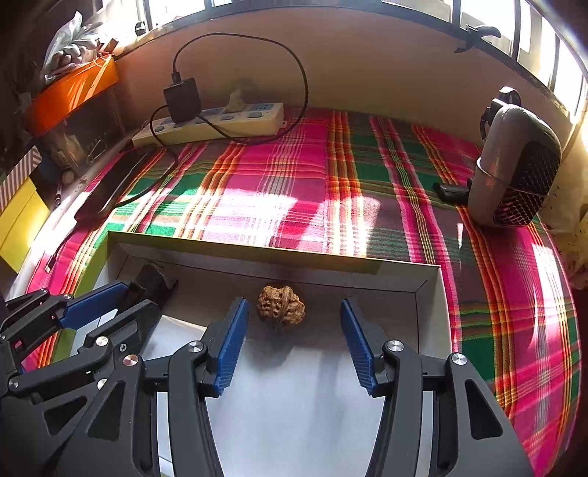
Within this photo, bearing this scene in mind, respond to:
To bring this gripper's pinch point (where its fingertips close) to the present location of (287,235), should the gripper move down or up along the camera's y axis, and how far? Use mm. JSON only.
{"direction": "up", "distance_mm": 45}

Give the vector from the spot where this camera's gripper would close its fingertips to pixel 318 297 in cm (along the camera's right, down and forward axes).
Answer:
(1.6, -0.4, 1.2)

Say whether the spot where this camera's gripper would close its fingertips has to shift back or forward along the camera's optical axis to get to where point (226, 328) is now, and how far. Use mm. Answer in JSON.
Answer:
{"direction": "back", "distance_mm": 40}

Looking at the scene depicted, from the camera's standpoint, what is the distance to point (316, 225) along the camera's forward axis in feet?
0.594

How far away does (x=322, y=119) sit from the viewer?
1.015ft

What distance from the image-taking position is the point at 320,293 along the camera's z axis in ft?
0.467

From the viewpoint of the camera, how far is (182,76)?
0.307m

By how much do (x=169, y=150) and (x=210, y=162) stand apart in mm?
101

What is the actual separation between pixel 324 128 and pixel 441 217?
0.200m

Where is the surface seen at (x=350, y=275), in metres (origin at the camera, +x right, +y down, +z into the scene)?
(0.035, 0.018, 0.132)

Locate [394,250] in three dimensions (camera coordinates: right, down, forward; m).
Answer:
(0.080, 0.003, 0.165)

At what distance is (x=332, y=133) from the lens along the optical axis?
0.922 feet

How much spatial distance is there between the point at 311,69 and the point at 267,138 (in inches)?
6.51

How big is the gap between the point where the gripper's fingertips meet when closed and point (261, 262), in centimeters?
3.4

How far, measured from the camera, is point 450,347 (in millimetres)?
85

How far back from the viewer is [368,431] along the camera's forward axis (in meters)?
0.091

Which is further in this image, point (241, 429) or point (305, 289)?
point (305, 289)

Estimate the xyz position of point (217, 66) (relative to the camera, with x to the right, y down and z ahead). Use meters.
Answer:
(-0.134, -0.324, 0.295)

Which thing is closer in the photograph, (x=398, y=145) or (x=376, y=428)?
(x=376, y=428)

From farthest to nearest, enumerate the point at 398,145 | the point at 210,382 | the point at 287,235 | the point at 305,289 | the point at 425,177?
1. the point at 398,145
2. the point at 425,177
3. the point at 287,235
4. the point at 305,289
5. the point at 210,382

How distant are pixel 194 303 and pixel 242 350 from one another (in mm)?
47

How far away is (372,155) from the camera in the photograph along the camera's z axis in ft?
0.808

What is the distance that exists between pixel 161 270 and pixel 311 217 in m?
0.124

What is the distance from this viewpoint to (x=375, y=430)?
0.296ft

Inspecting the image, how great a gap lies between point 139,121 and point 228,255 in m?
0.506

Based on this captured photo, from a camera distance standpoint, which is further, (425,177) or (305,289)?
(425,177)

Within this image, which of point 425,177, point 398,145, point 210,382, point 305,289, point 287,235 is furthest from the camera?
point 398,145
